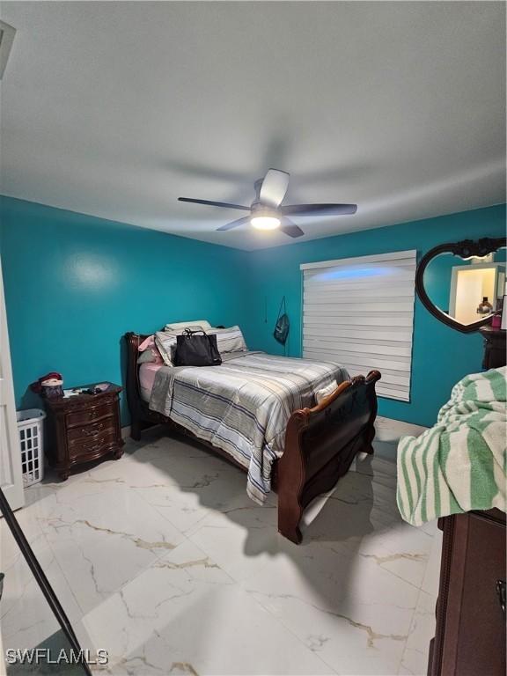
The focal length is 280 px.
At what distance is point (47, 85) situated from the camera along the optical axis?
121cm

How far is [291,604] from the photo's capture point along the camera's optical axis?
1.40m

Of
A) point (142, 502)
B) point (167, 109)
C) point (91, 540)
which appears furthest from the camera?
point (142, 502)

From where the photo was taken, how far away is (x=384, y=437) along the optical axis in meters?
3.15

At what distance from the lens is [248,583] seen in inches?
59.1

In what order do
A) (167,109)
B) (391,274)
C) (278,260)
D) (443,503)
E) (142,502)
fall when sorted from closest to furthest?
(443,503) < (167,109) < (142,502) < (391,274) < (278,260)

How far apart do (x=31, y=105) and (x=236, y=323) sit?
3.49 meters

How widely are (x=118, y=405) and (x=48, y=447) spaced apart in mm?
668

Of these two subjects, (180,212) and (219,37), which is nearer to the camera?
(219,37)

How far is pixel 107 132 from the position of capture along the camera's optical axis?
1.52 metres

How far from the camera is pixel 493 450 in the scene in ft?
1.97

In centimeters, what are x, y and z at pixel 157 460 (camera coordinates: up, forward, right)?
(-118, 274, -93)

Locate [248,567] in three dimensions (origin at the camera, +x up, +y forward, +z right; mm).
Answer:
(-1288, 1597, -27)

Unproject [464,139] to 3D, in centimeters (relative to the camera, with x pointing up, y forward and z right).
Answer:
(111, 159, 118)

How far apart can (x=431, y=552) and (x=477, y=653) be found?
1.26 meters

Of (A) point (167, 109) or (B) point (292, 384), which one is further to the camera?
(B) point (292, 384)

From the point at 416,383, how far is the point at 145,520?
3005 mm

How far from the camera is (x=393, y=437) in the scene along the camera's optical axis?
3.13 m

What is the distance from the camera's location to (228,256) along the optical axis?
4367mm

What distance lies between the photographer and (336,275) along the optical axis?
3812 mm

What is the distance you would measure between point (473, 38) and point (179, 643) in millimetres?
2637

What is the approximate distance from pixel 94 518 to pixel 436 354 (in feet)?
11.3

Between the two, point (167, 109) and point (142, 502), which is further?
point (142, 502)
